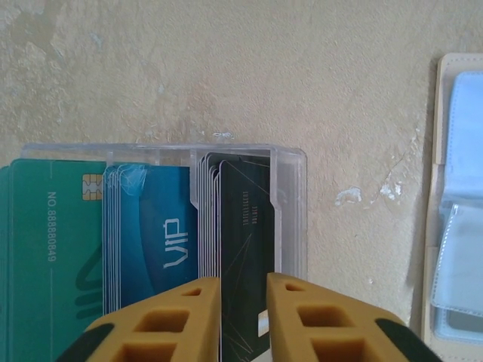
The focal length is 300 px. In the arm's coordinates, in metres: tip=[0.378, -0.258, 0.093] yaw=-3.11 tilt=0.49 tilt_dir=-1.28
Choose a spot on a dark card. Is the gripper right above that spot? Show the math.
Dark card: pixel (241, 211)
Going straight down, the gripper lands at: (250, 262)
Offset right in the image ≈ -0.004 m
Offset up in the image ≈ 0.021 m
Image right, in the arm's axes = (cos(yaw), sin(yaw)) = (cos(-3.11), sin(-3.11)) = (-1.000, -0.032)
Image up, in the arm's axes = (-sin(yaw), cos(yaw)) = (0.032, -1.000)
Move = offset right × image right + offset up × image up = -0.004 × (-1.000, -0.032) + 0.021 × (0.032, -1.000) = (0.005, -0.021) m
Target = tip + move = (0.378, -0.258) + (0.005, -0.021) = (0.383, -0.279) m
Length of the move = √(0.005² + (-0.021)²) = 0.022 m
Lined up (within 0.02 m)? 0.022 ≥ 0.02, so no
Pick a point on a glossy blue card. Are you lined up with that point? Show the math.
Glossy blue card: pixel (162, 234)
Going straight down, the gripper lands at: (250, 262)
Offset right in the image ≈ -0.038 m
Offset up in the image ≈ 0.011 m
Image right, in the arm's axes = (cos(yaw), sin(yaw)) = (cos(-3.11), sin(-3.11)) = (-1.000, -0.032)
Image up, in the arm's axes = (-sin(yaw), cos(yaw)) = (0.032, -1.000)
Move = offset right × image right + offset up × image up = -0.038 × (-1.000, -0.032) + 0.011 × (0.032, -1.000) = (0.038, -0.010) m
Target = tip + move = (0.378, -0.258) + (0.038, -0.010) = (0.416, -0.268) m
Length of the move = √(0.038² + (-0.010)²) = 0.039 m
Lined up (within 0.02 m)? 0.039 ≥ 0.02, so no
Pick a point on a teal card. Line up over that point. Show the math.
Teal card: pixel (53, 249)
Going straight down, the gripper lands at: (250, 262)
Offset right in the image ≈ -0.076 m
Offset up in the image ≈ 0.006 m
Image right, in the arm's axes = (cos(yaw), sin(yaw)) = (cos(-3.11), sin(-3.11)) = (-1.000, -0.032)
Image up, in the arm's axes = (-sin(yaw), cos(yaw)) = (0.032, -1.000)
Move = offset right × image right + offset up × image up = -0.076 × (-1.000, -0.032) + 0.006 × (0.032, -1.000) = (0.076, -0.004) m
Target = tip + move = (0.378, -0.258) + (0.076, -0.004) = (0.454, -0.262) m
Length of the move = √(0.076² + (-0.004)²) = 0.076 m
Lined up before the move (within 0.02 m)? 0.076 ≥ 0.02, so no
